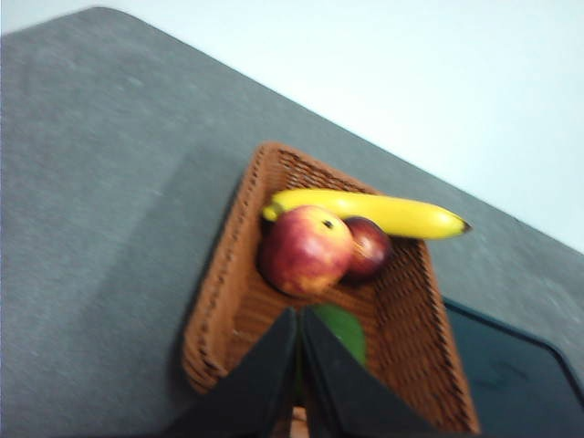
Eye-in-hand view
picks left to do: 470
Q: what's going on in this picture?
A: a dark gripper is over a brown basket with a banana, a big red fruit, a smaller dark red fruit and something green in it, on a grey surface.
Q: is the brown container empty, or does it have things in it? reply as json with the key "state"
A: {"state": "has things in it"}
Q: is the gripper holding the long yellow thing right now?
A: no, the gripper isn't holding it.
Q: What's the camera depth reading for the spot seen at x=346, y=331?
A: 26.6 centimetres
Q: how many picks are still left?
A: there are 470 picks left.
